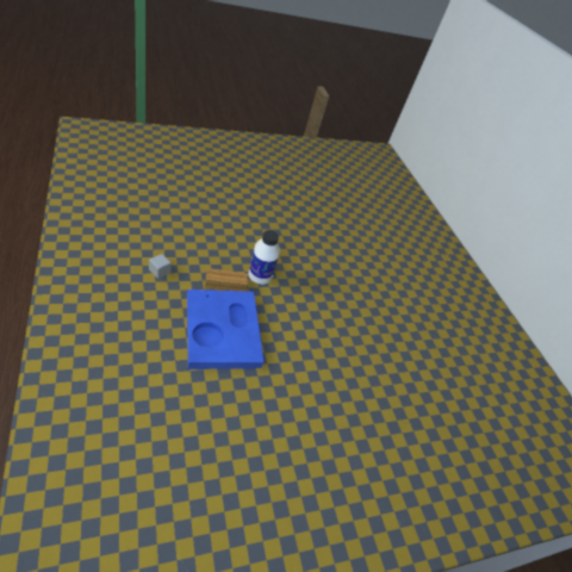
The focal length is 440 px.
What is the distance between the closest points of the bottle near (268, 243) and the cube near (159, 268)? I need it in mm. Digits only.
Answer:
153
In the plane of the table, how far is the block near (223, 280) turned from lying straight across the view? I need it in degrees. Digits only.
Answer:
3
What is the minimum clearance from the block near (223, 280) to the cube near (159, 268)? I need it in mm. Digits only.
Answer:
67
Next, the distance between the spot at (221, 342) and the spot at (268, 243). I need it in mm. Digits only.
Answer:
204
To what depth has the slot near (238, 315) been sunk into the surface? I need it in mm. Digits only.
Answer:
10
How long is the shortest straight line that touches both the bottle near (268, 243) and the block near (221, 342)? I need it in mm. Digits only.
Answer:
44
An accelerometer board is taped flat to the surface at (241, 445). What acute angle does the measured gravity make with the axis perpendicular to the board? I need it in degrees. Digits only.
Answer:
0
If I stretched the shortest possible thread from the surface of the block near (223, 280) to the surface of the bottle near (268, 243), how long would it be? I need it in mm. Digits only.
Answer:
12
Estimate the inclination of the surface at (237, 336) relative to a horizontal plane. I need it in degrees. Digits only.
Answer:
0
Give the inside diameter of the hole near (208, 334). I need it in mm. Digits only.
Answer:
53
